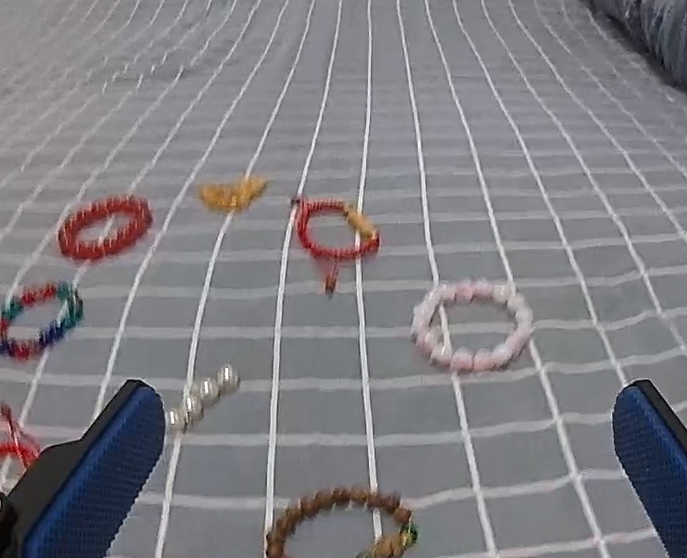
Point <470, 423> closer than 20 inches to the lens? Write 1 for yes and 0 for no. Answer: 1
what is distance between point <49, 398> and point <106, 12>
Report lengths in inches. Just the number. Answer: 34.2
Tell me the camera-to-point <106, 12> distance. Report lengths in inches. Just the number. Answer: 35.7
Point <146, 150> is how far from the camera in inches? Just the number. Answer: 20.7
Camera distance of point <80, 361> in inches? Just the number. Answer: 12.4
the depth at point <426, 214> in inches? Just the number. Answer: 16.6
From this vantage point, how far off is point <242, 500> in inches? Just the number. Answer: 9.9
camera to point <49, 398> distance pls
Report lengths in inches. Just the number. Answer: 11.6
